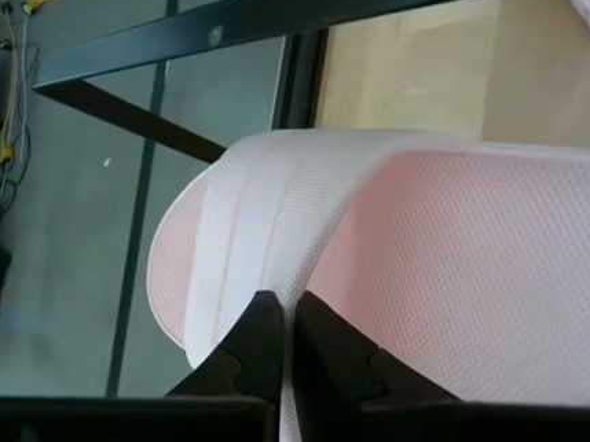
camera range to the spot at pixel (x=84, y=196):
7 feet
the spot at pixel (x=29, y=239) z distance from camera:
7 feet
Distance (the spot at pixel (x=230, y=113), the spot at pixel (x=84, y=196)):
3 feet
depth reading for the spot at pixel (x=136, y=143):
6 feet
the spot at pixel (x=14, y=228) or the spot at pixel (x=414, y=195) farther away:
the spot at pixel (x=14, y=228)
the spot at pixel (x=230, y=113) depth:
5 feet
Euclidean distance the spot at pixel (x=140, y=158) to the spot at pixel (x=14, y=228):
4 feet
